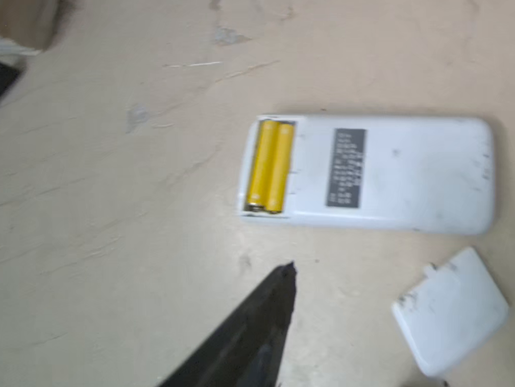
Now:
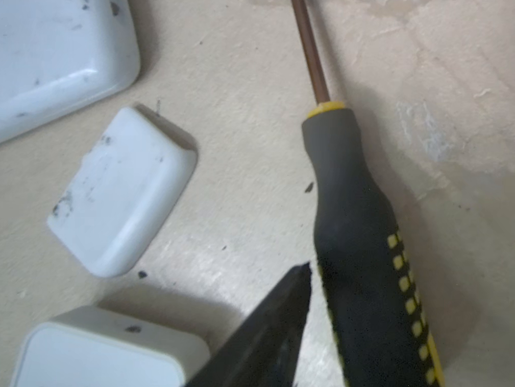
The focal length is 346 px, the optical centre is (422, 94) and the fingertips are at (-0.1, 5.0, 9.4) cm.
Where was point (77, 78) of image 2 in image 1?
[466, 225]
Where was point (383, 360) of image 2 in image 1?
out of view
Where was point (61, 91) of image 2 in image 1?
[450, 228]
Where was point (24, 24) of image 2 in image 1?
[440, 167]
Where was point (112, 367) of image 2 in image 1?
out of view
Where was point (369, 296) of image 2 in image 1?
out of view
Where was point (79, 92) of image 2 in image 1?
[459, 232]
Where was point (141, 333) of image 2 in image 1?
out of view
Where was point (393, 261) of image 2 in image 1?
out of view
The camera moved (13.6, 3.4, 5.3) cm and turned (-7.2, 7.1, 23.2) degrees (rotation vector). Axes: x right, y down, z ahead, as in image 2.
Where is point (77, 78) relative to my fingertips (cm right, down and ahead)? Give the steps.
Same point in image 1: (466, 225)
Lens distortion: small
With the camera's turn undone = (466, 225) rotated by (7.2, -7.1, -23.2) degrees = (460, 159)
Parallax in x = 460 - 77 = 383 px
Pixels from centre = 460 - 422 = 38 px
Depth = (focal length × move right - pixels from centre × move ahead) / parallax = (346 × 13.6 - 38 × 5.3) / 383 = (4705.6 - 201.4) / 383 = 4504.2 / 383 = 11.8 cm
Right of the camera = (x - centre x) × depth / focal length = (77 - 422) × 11.8 / 346 = -11.8 cm
Down from the camera = (y - centre y) × depth / focal length = (78 - 94) × 11.8 / 346 = -0.5 cm
From the fingertips = (right, down, depth) - fingertips = (-11.8, -0.5, 11.8) - (-0.1, 5.0, 9.4) = (-11.7, -5.5, 2.4) cm
Between the fingers? no
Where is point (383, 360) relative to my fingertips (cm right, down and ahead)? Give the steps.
Same point in image 1: out of view, so can't triangulate
Depth ≈ 9.4 cm
Right of the camera ≈ -1.1 cm
Down from the camera ≈ 6.8 cm
From the fingertips = (right, down, depth) - fingertips = (-1.1, 6.8, 9.4) - (-0.1, 5.0, 9.4) = (-1.0, 1.8, 0.0) cm
Between the fingers? maybe
